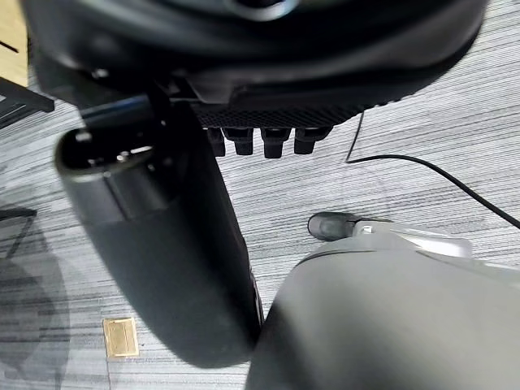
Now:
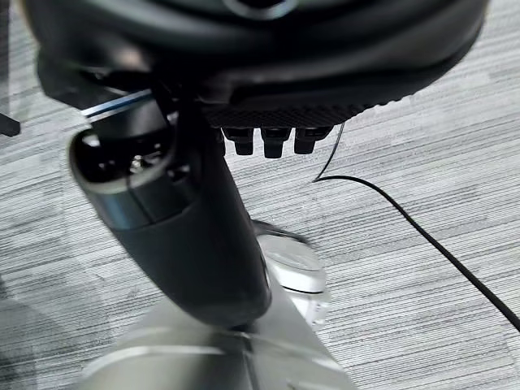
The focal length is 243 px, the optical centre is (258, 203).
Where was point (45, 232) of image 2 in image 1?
hidden
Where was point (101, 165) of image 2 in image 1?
on the gripper
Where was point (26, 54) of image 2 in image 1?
hidden
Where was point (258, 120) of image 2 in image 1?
on the gripper
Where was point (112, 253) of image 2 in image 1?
hidden
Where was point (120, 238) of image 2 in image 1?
on the gripper
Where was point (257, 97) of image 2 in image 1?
on the gripper
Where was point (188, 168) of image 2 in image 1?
on the gripper
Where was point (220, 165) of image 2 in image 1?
on the gripper
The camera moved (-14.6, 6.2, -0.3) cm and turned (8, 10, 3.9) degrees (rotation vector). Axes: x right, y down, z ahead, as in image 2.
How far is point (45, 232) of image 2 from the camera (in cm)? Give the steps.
Same point in image 1: hidden, so can't triangulate
Depth ~ 72.7 cm
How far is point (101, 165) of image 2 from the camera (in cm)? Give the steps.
Same point in image 1: it moves with the camera, so can't triangulate
Depth ~ 5.6 cm
